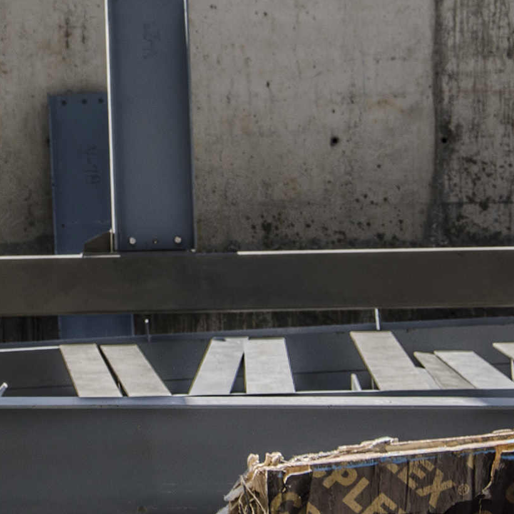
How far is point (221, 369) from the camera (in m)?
3.787
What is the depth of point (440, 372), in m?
3.887
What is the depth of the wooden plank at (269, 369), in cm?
386.1
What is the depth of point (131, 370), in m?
3.926
